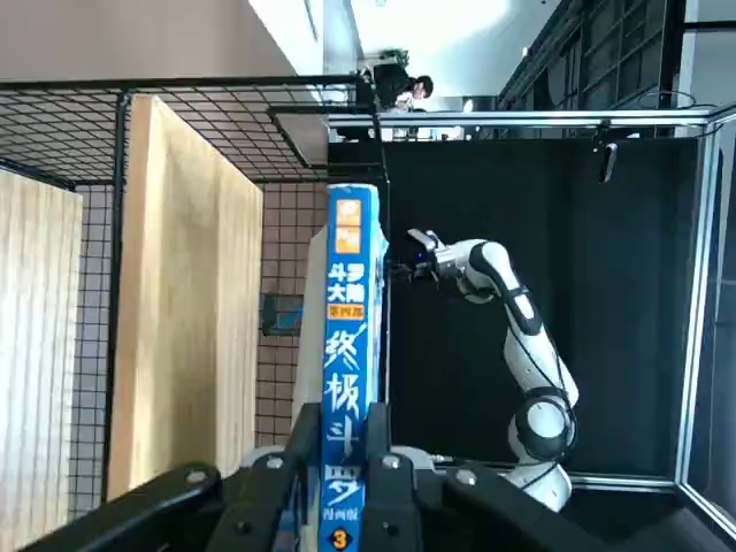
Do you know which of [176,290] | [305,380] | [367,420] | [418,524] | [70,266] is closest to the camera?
[418,524]

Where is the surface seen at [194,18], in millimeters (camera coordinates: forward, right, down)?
(540, -214, -322)

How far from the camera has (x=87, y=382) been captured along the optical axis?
349 mm

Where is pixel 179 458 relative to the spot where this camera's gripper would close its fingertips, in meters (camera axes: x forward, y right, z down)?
(0.053, -0.081, 0.032)

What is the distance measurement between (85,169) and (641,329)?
1.521m

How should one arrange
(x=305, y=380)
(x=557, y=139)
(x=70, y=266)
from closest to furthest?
(x=305, y=380), (x=70, y=266), (x=557, y=139)

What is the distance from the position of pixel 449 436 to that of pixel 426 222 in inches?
26.14

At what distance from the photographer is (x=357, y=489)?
5.24 inches

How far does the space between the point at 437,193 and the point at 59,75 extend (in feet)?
3.750

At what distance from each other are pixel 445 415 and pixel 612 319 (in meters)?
0.605

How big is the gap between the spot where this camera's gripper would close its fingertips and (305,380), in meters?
0.032

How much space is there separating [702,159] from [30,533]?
1.650 meters

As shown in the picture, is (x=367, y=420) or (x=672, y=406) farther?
(x=672, y=406)

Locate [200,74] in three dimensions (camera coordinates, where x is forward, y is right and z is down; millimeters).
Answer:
(555, -212, -261)

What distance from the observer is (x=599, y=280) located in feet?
4.535

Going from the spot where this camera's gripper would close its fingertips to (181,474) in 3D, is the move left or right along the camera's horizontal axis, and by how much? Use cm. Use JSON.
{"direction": "left", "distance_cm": 3.5}

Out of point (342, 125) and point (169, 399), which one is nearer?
point (169, 399)

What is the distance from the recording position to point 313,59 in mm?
1195

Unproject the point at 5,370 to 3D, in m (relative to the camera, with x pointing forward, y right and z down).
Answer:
(0.279, -0.230, 0.056)

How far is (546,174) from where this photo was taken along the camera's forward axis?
53.41 inches

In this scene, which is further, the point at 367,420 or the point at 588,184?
the point at 588,184

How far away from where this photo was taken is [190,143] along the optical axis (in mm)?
215

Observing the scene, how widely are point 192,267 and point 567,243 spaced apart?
4.448ft

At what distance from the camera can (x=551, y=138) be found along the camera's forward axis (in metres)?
1.344

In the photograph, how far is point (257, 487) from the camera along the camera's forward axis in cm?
9.8

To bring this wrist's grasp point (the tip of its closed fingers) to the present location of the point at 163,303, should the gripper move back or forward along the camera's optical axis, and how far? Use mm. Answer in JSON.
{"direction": "forward", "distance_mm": 38}

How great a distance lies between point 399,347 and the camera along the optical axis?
4.436ft
